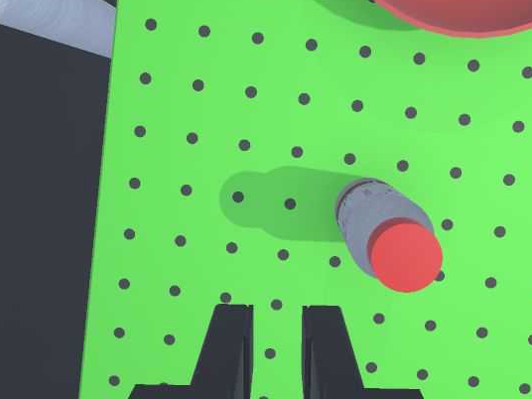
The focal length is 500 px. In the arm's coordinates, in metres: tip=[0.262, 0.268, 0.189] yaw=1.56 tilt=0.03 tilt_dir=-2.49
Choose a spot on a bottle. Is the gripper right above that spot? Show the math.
Bottle: at (388, 235)
Going straight down, the gripper lands at: (283, 221)
Gap right in the image ≈ 0.046 m
Gap up in the image ≈ 0.017 m (as if seen from straight overhead; perspective puts the point's pixel below the landing spot)
Image right, in the arm's axes = (cos(yaw), sin(yaw)) = (cos(1.56), sin(1.56)) = (0.011, 1.000)
Image up, in the arm's axes = (-sin(yaw), cos(yaw)) = (-1.000, 0.011)
Move = gap right * image right + gap up * image up = 0.046 * (0.011, 1.000) + 0.017 * (-1.000, 0.011) = (-0.016, 0.046) m
Target = tip + move = (0.262, 0.268) + (-0.016, 0.046) = (0.246, 0.314) m
Length of the move = sqrt((-0.016)^2 + 0.046^2) = 0.049 m
Lined up (within 0.02 m)? 0.049 >= 0.02, so no
